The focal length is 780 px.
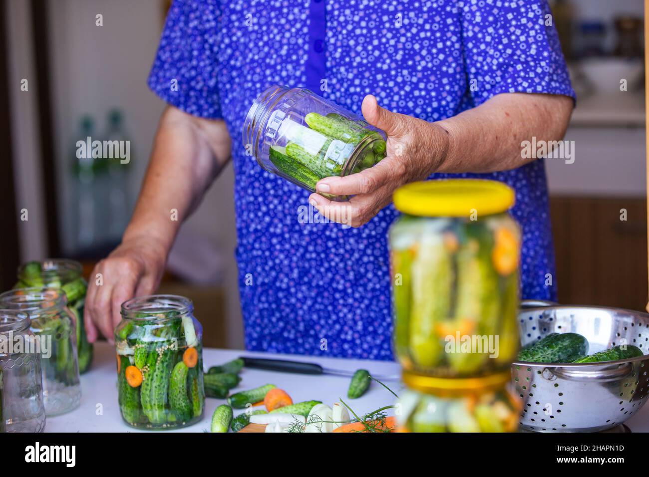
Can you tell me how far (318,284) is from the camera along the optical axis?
56.3 inches

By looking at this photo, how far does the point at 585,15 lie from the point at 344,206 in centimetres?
270

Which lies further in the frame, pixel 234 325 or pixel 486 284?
pixel 234 325

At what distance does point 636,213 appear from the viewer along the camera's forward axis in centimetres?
277

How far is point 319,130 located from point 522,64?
17.0 inches

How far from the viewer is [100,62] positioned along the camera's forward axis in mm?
3104

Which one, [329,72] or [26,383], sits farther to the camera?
[329,72]

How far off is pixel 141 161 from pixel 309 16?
1.96 metres

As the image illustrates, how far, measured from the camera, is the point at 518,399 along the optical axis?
3.06 ft

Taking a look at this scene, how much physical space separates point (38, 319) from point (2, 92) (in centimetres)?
182

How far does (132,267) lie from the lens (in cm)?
135

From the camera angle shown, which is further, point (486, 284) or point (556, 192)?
point (556, 192)

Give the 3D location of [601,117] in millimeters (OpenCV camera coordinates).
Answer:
(1031, -453, 2906)

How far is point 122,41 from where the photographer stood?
309 centimetres

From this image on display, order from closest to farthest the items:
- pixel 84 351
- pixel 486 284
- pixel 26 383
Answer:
pixel 486 284 < pixel 26 383 < pixel 84 351

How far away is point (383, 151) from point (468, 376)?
17.0 inches

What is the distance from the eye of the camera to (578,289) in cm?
288

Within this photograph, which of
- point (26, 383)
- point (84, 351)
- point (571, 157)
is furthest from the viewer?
point (571, 157)

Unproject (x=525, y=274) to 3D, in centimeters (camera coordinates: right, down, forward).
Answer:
(37, 7, 142)

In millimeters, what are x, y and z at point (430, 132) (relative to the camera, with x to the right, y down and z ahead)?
(135, -135, 992)

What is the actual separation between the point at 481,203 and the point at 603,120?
98.3 inches

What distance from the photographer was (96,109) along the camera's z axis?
312 centimetres

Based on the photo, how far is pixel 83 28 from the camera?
3.06 metres
